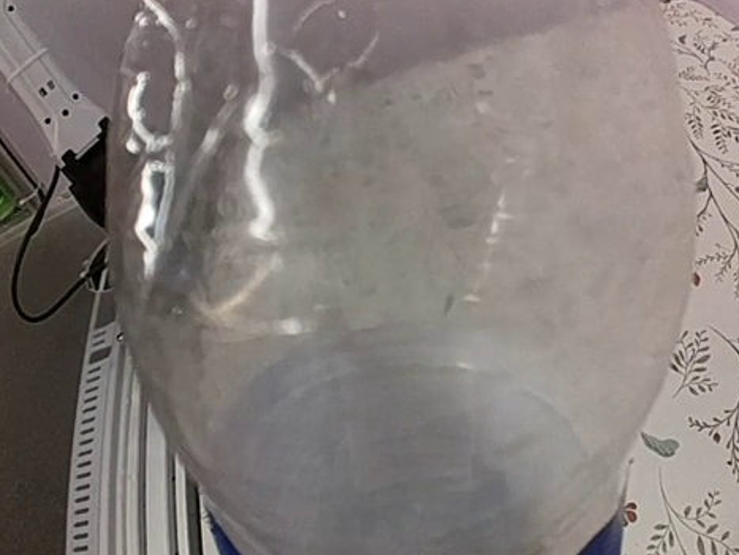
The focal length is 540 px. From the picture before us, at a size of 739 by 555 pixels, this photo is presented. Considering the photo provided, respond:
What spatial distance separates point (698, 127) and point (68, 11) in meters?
0.735

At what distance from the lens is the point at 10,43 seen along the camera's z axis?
1.240ft

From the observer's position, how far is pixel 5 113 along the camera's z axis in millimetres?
621

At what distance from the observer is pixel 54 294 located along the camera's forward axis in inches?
22.82

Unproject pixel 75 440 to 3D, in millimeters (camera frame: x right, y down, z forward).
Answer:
(-272, 150, 432)

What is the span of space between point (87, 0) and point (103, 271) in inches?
13.15

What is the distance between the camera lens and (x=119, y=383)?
0.459 m

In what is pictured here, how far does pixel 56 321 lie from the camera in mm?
547

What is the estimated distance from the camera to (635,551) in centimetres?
25.7

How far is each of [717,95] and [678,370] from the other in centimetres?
33.8

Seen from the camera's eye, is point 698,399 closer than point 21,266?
Yes

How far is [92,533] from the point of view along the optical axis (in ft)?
1.199

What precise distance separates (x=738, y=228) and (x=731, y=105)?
0.595 ft

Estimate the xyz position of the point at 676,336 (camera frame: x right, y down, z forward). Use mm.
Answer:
(210, 43, 329)

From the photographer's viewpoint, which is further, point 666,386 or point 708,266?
point 708,266

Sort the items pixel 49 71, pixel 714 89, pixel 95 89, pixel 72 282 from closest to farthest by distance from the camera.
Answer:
pixel 49 71 < pixel 714 89 < pixel 72 282 < pixel 95 89

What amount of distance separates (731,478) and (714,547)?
0.045 metres

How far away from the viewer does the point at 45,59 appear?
40.3 cm

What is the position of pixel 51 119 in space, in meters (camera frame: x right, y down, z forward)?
(-0.290, -0.137, 0.416)

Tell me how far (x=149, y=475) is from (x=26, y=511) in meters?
0.153

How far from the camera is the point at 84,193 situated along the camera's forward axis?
1.481 feet

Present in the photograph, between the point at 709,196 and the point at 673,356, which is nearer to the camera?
the point at 673,356

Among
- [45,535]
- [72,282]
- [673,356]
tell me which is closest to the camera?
[673,356]
